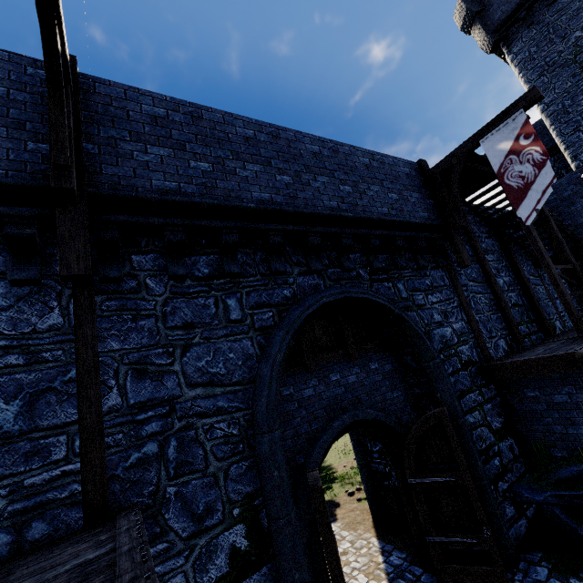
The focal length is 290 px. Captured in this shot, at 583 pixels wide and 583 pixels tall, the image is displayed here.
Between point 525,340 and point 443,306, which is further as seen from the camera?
point 525,340

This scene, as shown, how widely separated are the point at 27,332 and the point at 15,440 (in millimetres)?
1320

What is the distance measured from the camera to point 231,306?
5.45 meters

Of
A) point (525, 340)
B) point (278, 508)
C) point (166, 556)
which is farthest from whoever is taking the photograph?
point (525, 340)

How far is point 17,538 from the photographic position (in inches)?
127

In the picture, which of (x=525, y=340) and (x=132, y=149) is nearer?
(x=132, y=149)

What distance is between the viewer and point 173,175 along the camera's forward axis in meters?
5.29

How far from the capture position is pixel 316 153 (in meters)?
7.58

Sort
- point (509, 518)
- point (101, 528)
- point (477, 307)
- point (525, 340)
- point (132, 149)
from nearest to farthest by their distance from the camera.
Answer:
point (101, 528), point (132, 149), point (509, 518), point (477, 307), point (525, 340)

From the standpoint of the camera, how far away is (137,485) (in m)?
3.89

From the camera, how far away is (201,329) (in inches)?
198

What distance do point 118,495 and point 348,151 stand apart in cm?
893

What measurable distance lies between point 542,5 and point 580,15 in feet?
6.89

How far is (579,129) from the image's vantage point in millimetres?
14016

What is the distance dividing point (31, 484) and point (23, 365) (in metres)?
1.40

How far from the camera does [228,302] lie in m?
5.45

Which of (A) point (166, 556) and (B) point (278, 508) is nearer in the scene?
(A) point (166, 556)

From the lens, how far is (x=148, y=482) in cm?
396

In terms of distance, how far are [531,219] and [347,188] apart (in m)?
4.72

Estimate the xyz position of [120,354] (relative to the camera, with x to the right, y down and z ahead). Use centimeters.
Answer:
(-254, 94, 433)

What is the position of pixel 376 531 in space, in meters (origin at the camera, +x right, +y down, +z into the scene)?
(2.61, 7.35, 8.92)

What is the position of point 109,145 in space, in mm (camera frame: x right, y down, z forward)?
(-3054, -2457, 4898)

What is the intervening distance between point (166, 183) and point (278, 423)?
4.61 m
